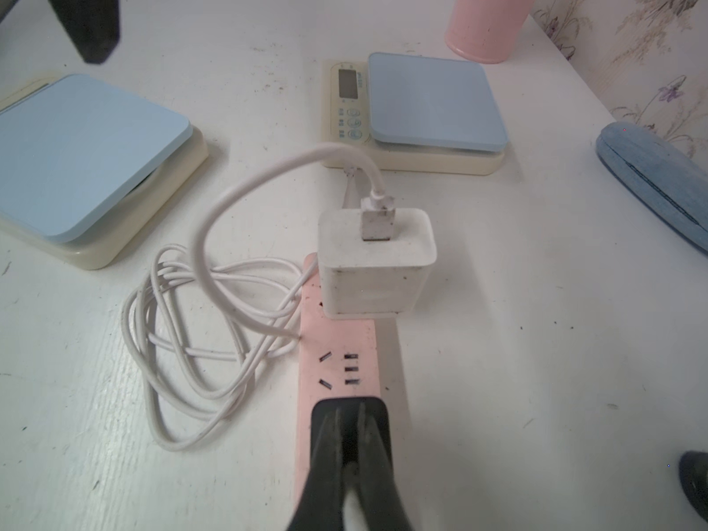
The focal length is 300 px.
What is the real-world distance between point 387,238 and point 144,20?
439mm

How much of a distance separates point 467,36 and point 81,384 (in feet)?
1.633

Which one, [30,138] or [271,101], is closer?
[30,138]

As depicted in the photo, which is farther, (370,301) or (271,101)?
(271,101)

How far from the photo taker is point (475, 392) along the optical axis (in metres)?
0.196

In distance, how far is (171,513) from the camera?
0.493 feet

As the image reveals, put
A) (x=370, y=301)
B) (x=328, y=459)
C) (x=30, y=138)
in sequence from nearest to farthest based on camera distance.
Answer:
(x=328, y=459) < (x=370, y=301) < (x=30, y=138)

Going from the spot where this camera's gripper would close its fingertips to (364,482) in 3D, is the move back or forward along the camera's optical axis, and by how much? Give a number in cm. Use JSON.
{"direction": "back", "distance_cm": 2.7}

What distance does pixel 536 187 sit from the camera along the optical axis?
0.293 meters

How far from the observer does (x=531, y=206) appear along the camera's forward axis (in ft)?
0.915

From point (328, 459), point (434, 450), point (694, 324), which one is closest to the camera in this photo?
point (328, 459)

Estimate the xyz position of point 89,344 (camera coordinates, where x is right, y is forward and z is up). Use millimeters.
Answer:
(-166, 182, -46)

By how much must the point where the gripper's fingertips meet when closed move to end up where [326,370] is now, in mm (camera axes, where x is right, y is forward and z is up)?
(-14, 69, -4)

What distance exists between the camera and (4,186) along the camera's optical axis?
18.8 cm

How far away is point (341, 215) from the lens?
5.58 inches

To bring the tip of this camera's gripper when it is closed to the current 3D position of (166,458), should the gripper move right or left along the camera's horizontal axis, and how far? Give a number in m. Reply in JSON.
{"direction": "left", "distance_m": 0.101}

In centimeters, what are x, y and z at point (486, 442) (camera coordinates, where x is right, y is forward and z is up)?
(8.0, 18.3, -10.0)

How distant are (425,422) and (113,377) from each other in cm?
19.0

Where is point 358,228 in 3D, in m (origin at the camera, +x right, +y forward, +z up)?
(0.002, 0.139, 0.016)

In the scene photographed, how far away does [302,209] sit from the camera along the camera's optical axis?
0.248m

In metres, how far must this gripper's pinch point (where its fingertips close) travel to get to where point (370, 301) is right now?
0.068

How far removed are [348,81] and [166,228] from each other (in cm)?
21.9

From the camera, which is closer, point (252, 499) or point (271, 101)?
point (252, 499)

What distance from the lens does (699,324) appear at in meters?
0.240

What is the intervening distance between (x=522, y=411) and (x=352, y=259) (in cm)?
15.4

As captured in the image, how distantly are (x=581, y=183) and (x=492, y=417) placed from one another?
0.804 feet

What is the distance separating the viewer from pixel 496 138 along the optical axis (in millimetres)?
266
